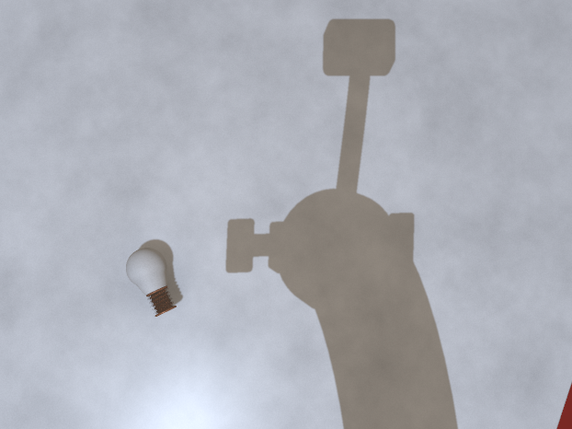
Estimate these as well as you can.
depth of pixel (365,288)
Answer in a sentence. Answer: It's about 34.9 centimetres away.
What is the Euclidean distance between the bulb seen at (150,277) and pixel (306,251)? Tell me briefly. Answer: Close to 11.7 centimetres.
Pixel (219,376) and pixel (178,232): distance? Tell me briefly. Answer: 11.2 centimetres
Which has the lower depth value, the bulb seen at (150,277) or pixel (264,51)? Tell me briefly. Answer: The bulb seen at (150,277), by the look of it.
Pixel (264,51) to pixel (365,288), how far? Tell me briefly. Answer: Best guess: 20.6 centimetres.
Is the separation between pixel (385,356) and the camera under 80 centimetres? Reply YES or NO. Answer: YES
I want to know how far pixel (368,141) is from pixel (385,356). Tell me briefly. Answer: Close to 16.8 centimetres.
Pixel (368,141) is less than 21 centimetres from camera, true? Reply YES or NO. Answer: NO
